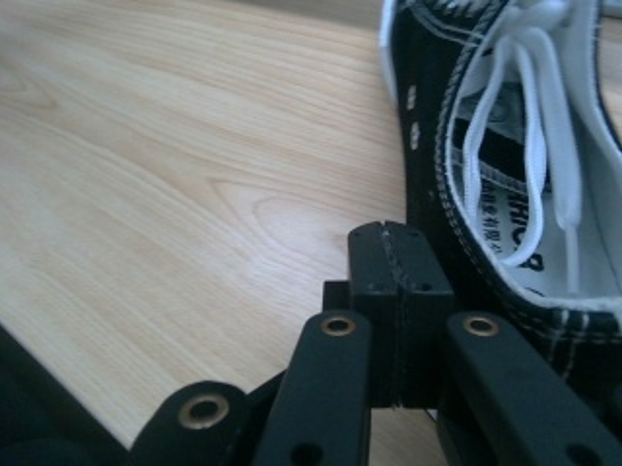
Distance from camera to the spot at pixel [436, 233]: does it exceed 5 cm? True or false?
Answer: true
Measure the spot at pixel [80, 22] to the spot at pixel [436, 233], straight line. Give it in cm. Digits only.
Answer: 36.2
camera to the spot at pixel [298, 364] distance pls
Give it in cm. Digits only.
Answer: 6.2
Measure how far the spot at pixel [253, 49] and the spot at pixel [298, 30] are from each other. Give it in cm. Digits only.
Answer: 3.2
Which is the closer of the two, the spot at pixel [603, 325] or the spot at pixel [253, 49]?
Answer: spot at pixel [603, 325]
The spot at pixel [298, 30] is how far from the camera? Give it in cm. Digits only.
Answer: 27.5
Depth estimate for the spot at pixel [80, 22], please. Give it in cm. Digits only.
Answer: 34.2
